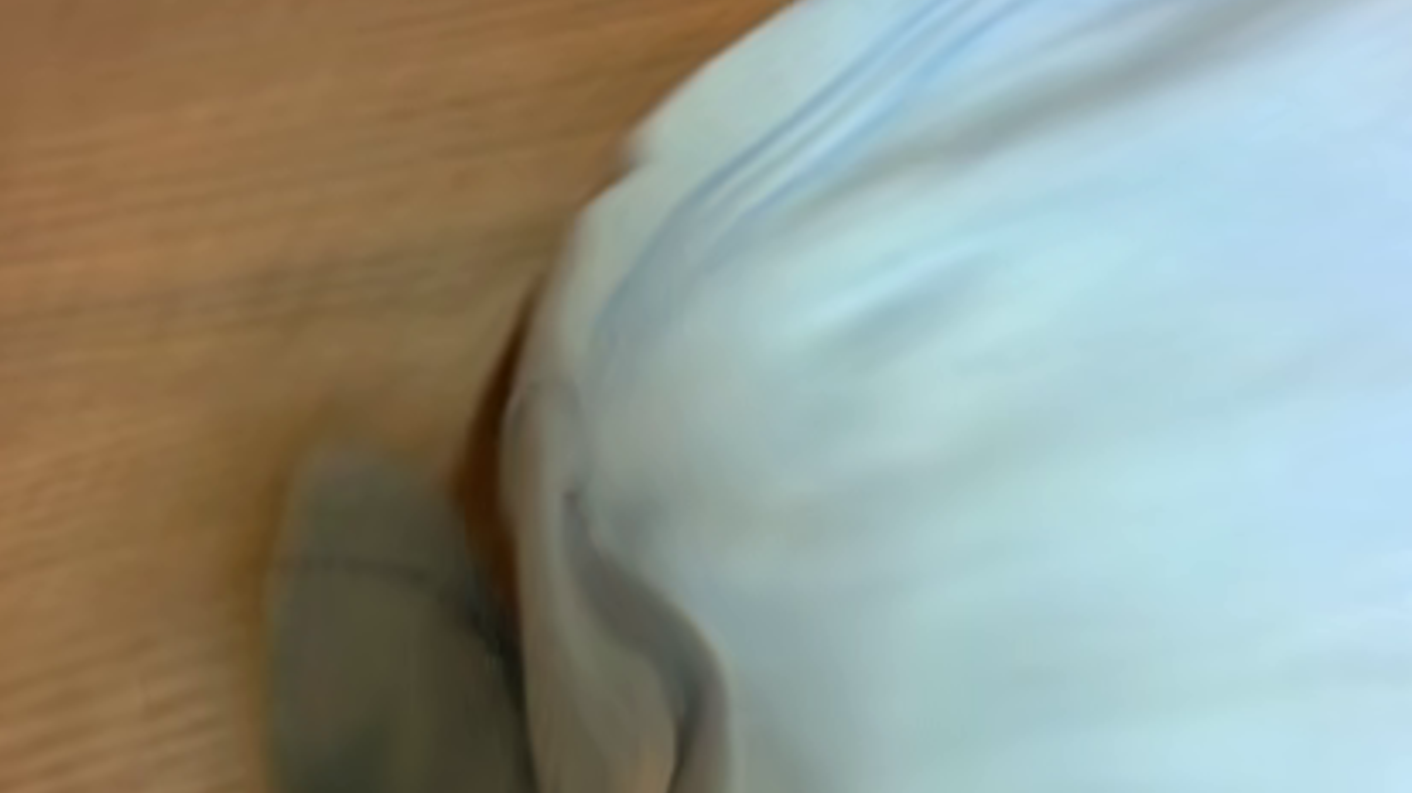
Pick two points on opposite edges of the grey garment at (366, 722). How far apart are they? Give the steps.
Physical size ≈ 4.2 cm
Opposite edges: (276, 735), (520, 702)
Size in the image = sqrt((520 - 276)^2 + (735 - 702)^2) = 246 px
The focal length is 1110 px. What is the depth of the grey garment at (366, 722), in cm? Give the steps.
Depth = focal length * physical size / size in the image = 1110 * 4.2 / 246 = 19.0 cm
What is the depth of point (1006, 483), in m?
0.206
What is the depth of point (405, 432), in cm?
18.9
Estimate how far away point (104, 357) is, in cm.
18.1
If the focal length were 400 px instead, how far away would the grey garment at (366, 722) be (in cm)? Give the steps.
Depth = focal length * physical size / size in the image = 400 * 4.2 / 246 = 6.8 cm
